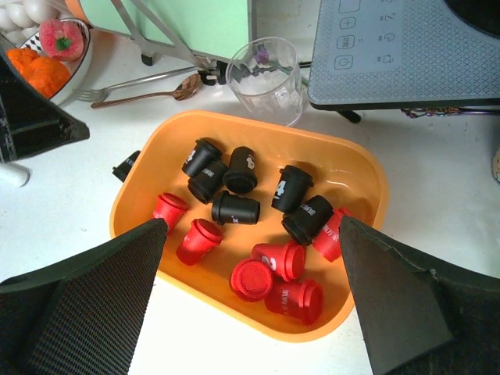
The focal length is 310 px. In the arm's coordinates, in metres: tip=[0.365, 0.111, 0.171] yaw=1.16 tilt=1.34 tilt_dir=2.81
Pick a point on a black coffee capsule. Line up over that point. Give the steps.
Black coffee capsule: at (305, 223)
Where the gripper would land: (301, 276)
Gap right in the image ≈ 0.009 m
Gap up in the image ≈ 0.043 m
Image right, in the arm's axes = (cos(yaw), sin(yaw)) = (cos(1.16), sin(1.16)) = (0.399, 0.917)
Image up, in the arm's axes = (-sin(yaw), cos(yaw)) = (-0.917, 0.399)
Move = gap right × image right + gap up × image up = 0.009 × (0.399, 0.917) + 0.043 × (-0.917, 0.399) = (-0.036, 0.025) m
Goal = tip + move = (0.365, 0.111) + (-0.036, 0.025) = (0.329, 0.136) m
Distance to move = √((-0.036)² + 0.025²) = 0.044 m
Lined up to begin with (within 0.02 m)? 0.044 ≥ 0.02, so no
